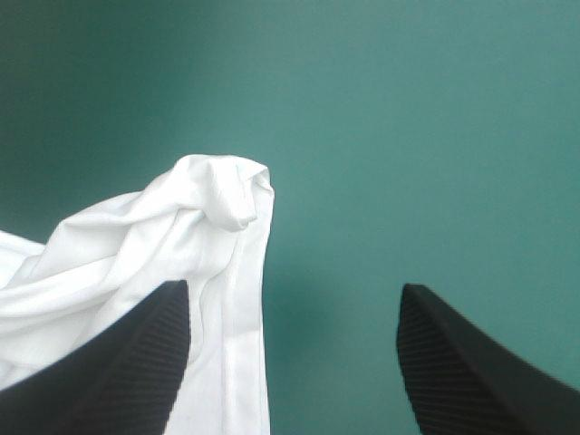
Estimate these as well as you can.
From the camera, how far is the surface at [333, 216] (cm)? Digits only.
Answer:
27.8
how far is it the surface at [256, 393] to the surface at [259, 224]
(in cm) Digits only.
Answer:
9.7
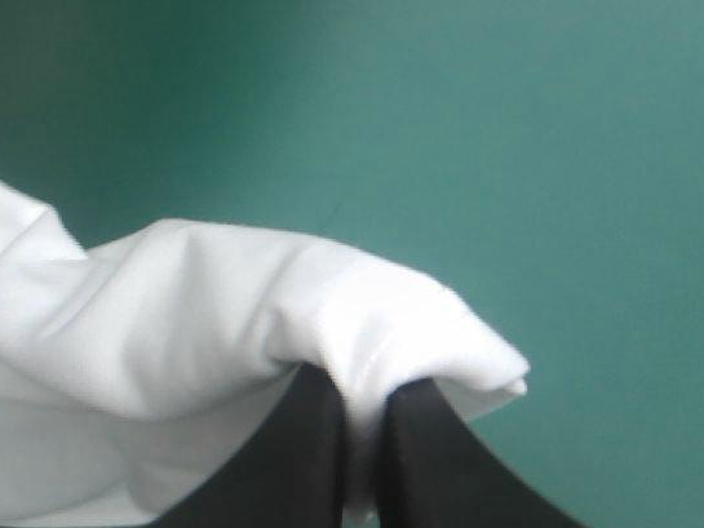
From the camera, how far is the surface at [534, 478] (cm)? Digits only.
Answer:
40.1
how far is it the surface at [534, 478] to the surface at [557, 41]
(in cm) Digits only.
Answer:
32.8
